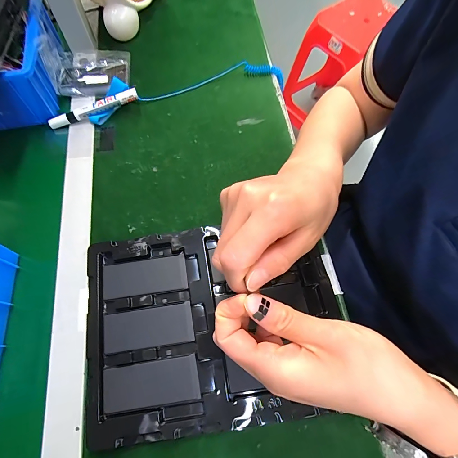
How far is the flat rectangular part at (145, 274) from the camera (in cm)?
31.3
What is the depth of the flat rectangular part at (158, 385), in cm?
27.3
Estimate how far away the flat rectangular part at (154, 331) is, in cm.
29.3
